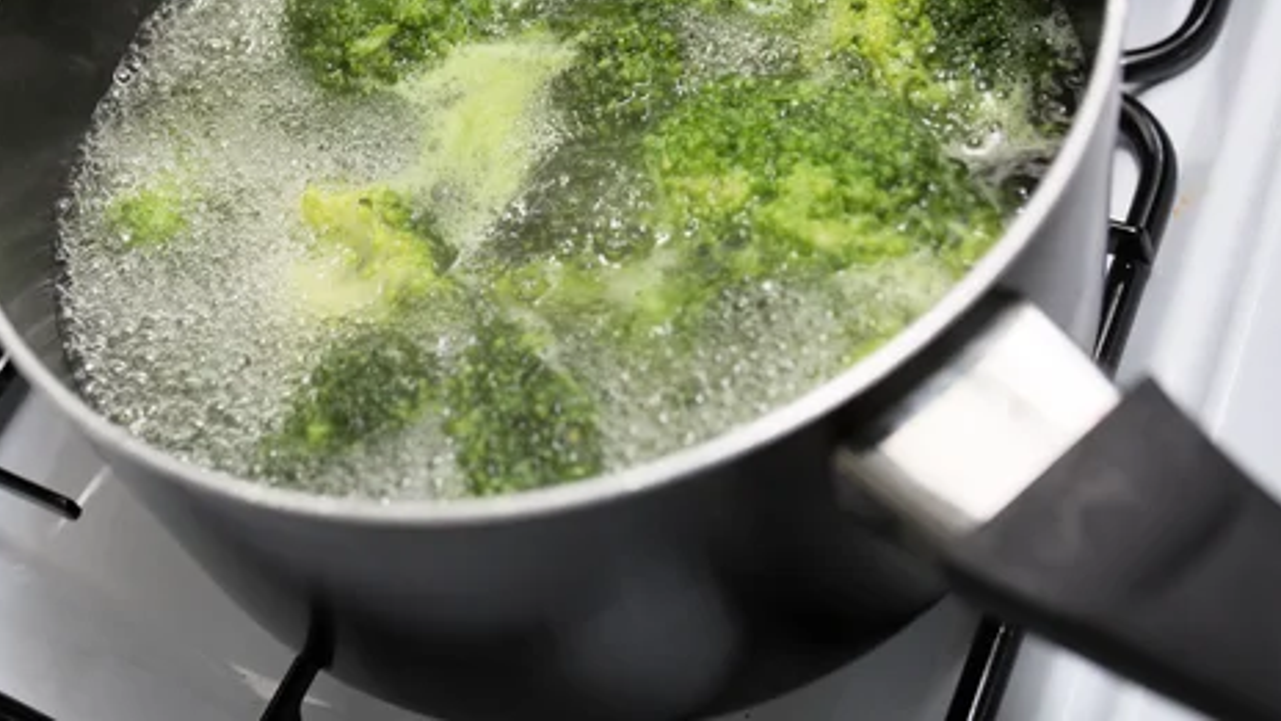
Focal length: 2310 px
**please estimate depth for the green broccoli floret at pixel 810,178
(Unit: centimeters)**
40.2

